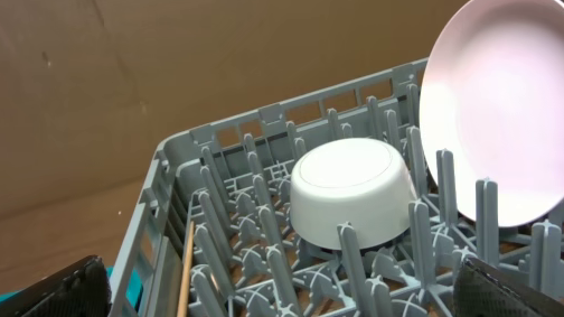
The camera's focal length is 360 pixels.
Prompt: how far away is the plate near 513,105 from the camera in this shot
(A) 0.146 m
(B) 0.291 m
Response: (B) 0.291 m

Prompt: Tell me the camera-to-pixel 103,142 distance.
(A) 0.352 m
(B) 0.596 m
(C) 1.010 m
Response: (B) 0.596 m

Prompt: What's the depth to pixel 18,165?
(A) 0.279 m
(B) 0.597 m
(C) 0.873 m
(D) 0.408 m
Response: (B) 0.597 m

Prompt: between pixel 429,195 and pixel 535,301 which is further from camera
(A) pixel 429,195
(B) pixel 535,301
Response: (A) pixel 429,195

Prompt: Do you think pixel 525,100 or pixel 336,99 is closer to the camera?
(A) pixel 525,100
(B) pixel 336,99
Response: (A) pixel 525,100

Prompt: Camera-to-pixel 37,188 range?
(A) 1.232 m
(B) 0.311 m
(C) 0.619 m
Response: (C) 0.619 m

